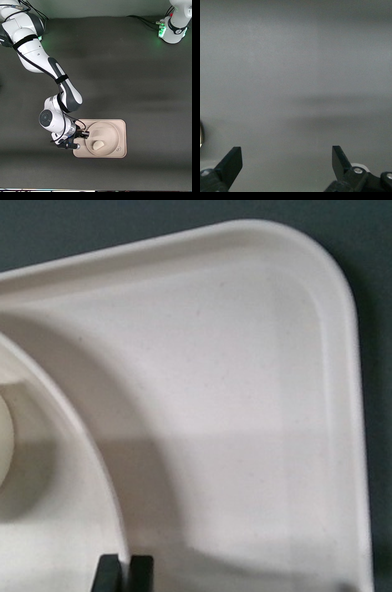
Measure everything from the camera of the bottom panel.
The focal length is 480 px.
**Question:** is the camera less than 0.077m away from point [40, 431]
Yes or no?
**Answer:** No.

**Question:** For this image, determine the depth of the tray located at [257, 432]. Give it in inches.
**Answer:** Roughly 6.1in.

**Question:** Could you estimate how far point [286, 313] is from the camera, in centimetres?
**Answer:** Roughly 15.1cm.

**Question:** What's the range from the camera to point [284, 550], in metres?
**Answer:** Roughly 0.154m.

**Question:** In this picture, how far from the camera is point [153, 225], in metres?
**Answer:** Roughly 0.169m.

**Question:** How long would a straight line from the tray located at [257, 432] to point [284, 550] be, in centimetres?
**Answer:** Roughly 3.9cm.

